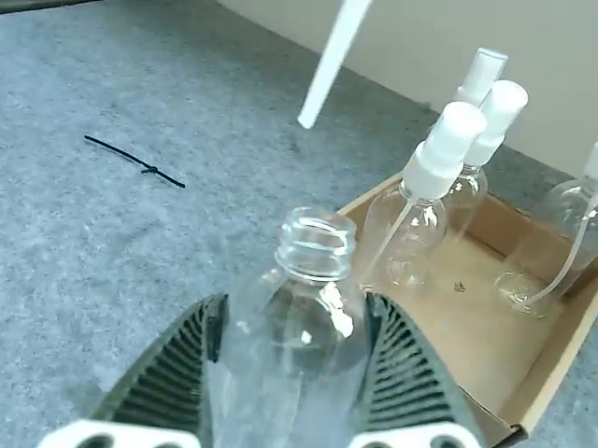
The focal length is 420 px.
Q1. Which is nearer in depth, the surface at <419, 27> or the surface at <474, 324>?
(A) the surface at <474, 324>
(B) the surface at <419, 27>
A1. A

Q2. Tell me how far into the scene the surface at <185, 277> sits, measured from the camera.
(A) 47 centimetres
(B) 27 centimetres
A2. B

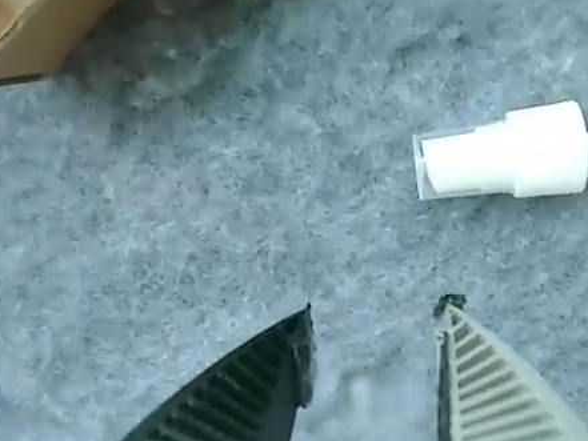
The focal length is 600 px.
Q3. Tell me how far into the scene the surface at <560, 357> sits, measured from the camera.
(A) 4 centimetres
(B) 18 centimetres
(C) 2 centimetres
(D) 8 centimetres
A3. B

